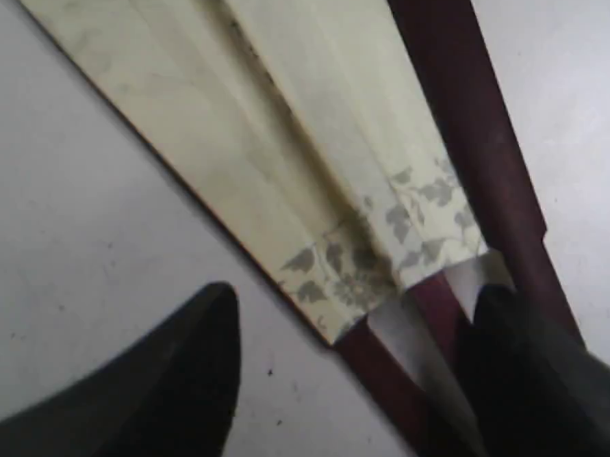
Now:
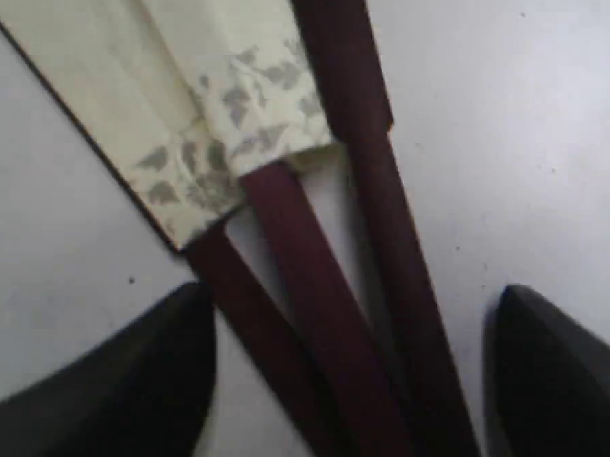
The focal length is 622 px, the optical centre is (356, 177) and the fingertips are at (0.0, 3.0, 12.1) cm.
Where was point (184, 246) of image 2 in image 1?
[336, 341]
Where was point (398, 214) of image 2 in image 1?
[559, 315]
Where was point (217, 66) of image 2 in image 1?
[379, 188]
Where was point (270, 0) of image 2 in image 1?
[417, 122]
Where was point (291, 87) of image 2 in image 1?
[446, 203]
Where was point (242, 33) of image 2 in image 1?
[396, 156]
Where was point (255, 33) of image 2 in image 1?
[408, 155]
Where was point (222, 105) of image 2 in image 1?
[386, 223]
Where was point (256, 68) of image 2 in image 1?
[412, 187]
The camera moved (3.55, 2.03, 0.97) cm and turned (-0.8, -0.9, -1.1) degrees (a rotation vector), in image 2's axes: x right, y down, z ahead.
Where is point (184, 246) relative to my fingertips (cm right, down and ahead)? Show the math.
Match in image 1: (336, 341)
Lens distortion: small
Corrected for the turn = (336, 341) rotated by (0.8, 0.9, 1.1) degrees = (343, 331)
Shift in x = 343 − 184 = 159 px
Pixels from centre = 343 − 356 = -13 px
Depth = (focal length × move right − pixels from centre × move ahead) / shift = (622 × 3.55 − (-13) × 0.97) / 159 = (2208.1 − (-12.61)) / 159 = 2220.71 / 159 = 14.0 cm
Right of the camera = (x − centre x) × depth / focal length = (184 − 356) × 14.0 / 622 = -3.9 cm
Down from the camera = (y − centre y) × depth / focal length = (246 − 177) × 14.0 / 622 = 1.6 cm
From the fingertips = (right, down, depth) − fingertips = (-3.9, 1.6, 14.0) − (0.0, 3.0, 12.1) = (-3.9, -1.4, 1.9) cm
Is that point where the fingertips would close? no
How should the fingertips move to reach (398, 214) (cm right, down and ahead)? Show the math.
Match in image 1: (559, 315)
Lens distortion: small
Corrected for the turn = (559, 315) rotated by (0.8, 0.9, 1.1) degrees = (567, 311)
Shift in x = 567 − 398 = 169 px
Pixels from centre = 567 − 356 = 211 px
Depth = (focal length × move right − pixels from centre × move ahead) / shift = (622 × 3.55 − 211 × 0.97) / 169 = (2208.1 − 204.67) / 169 = 2003.43 / 169 = 11.9 cm
Right of the camera = (x − centre x) × depth / focal length = (398 − 356) × 11.9 / 622 = 0.8 cm
Down from the camera = (y − centre y) × depth / focal length = (214 − 177) × 11.9 / 622 = 0.7 cm
From the fingertips = (right, down, depth) − fingertips = (0.8, 0.7, 11.9) − (0.0, 3.0, 12.1) = (0.8, -2.3, -0.2) cm
Is that point where the fingertips would close? no
